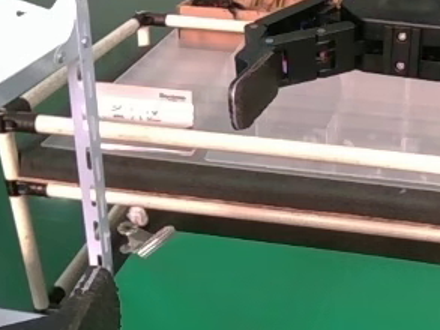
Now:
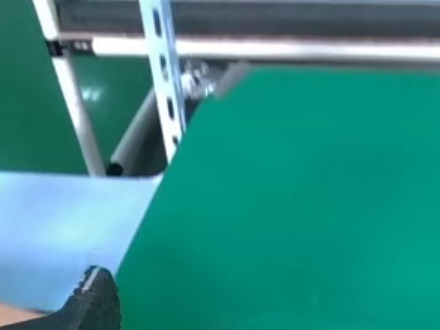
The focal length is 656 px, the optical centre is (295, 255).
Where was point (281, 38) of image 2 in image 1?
[212, 199]
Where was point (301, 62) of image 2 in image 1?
[228, 220]
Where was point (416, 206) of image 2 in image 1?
out of view
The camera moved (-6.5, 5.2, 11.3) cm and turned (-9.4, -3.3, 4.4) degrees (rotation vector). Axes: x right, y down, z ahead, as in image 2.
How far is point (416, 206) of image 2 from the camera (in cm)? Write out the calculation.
Match in image 1: out of view, so can't triangulate
Depth ≈ 54.2 cm
